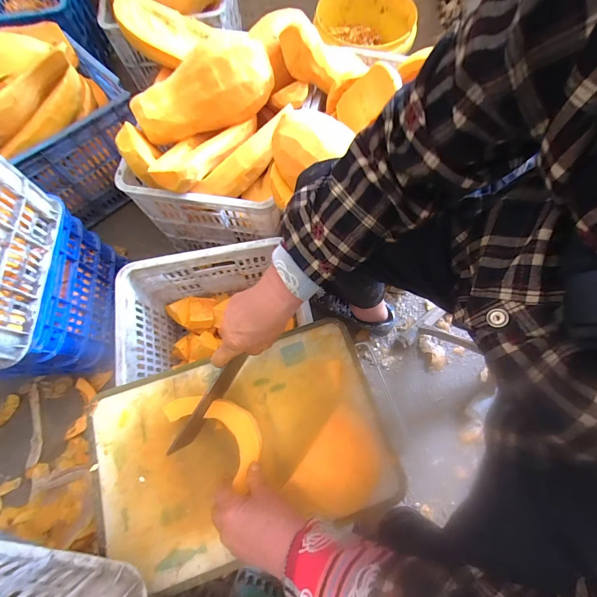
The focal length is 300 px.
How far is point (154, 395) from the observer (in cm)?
49.6

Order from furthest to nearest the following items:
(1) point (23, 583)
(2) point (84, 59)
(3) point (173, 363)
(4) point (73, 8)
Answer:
1. (4) point (73, 8)
2. (2) point (84, 59)
3. (3) point (173, 363)
4. (1) point (23, 583)

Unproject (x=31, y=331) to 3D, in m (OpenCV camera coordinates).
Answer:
(-0.479, 0.060, 0.538)

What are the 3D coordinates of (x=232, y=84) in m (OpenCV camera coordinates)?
(-0.130, -0.423, 0.593)

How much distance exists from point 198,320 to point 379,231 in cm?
51.0

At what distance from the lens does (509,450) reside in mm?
336

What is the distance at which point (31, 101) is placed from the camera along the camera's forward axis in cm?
68.5

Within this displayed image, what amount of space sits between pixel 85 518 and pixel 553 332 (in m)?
0.934

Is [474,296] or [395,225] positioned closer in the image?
[474,296]

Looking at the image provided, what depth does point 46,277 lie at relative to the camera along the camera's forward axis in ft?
1.914

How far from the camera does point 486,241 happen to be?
279 millimetres

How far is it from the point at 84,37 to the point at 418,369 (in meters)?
1.552

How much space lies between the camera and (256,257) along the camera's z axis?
25.42 inches

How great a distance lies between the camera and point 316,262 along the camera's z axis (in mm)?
345

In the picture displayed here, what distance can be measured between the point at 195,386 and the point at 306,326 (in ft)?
0.698

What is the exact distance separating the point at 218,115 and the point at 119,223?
567 mm

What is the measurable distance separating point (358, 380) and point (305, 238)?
0.898 ft

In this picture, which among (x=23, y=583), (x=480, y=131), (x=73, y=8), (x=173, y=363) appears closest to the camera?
(x=480, y=131)

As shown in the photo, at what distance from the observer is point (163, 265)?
0.604m

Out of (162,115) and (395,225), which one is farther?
(162,115)

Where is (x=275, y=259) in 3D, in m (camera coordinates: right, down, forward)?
(-0.029, -0.047, 0.368)

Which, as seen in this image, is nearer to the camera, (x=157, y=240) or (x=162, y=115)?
(x=162, y=115)

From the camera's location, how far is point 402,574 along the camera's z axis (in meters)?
0.256
